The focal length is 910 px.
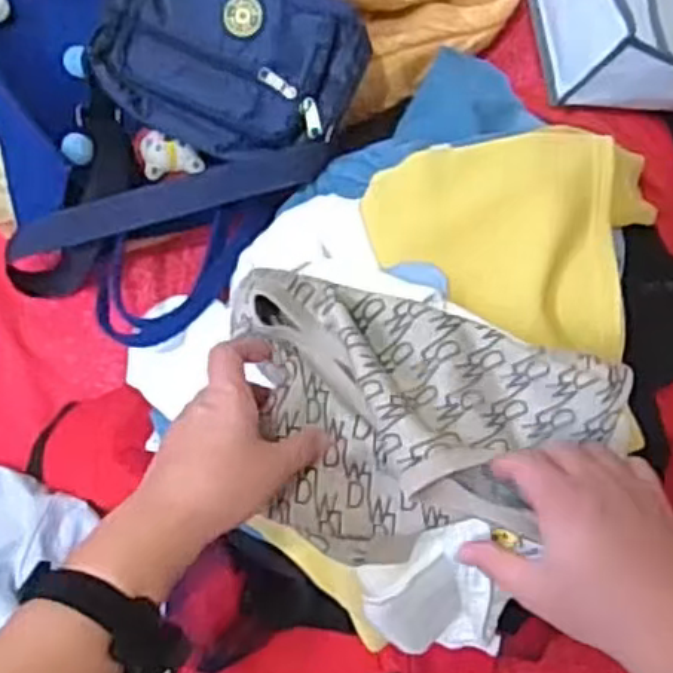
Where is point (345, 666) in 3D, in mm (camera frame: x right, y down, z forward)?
(9, 300, 801)

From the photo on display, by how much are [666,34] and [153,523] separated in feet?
1.950

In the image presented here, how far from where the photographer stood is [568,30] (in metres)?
0.818

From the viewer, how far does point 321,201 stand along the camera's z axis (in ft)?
2.455

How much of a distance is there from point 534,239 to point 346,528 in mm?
249

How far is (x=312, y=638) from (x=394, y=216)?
15.44 inches

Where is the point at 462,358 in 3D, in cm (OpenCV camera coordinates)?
(8.6, 1.6, 60.7)

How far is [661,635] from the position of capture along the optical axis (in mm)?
450

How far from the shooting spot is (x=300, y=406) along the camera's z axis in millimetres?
619

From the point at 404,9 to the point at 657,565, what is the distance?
607 millimetres

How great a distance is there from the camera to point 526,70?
0.947 m

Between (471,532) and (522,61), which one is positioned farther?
(522,61)

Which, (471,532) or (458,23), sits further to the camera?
(458,23)

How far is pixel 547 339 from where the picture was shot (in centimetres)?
64.5

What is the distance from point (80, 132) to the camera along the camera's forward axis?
0.808m

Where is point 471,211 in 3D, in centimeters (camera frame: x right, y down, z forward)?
(10.2, -9.1, 67.7)

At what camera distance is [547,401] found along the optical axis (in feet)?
1.960

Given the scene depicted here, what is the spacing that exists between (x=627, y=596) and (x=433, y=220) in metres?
0.320

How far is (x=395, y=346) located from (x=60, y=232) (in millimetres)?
342

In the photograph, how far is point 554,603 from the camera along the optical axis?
0.489 m
